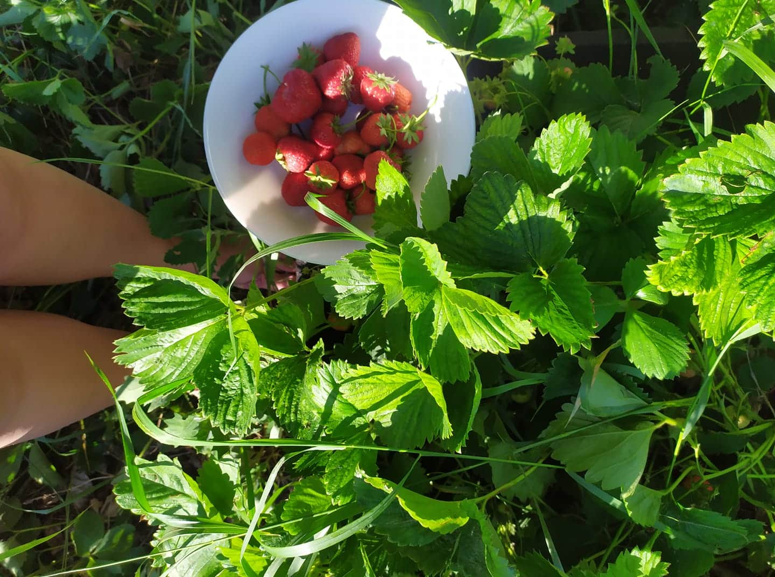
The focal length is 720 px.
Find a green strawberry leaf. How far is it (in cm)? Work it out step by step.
Pixel: (190, 340)
Opposite edges: (121, 265), (252, 416)
Span in the image = sqrt((252 - 121)^2 + (416 - 265)^2) = 200 px
Actual span ≈ 13.2 cm
Distance from the camera = focal length * actual span / span in the image = 720 * 13.2 / 200 = 47.5 cm
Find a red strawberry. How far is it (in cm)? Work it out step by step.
Pixel: (297, 97)
Opposite edges: (286, 121), (307, 72)
Span in the image = sqrt((307 - 286)^2 + (121 - 72)^2) = 53 px
Actual span ≈ 4.4 cm
Distance from the camera = focal length * actual span / span in the image = 720 * 4.4 / 53 = 59.8 cm
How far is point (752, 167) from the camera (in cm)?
40.9
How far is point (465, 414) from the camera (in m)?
0.472
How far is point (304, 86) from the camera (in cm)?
59.2
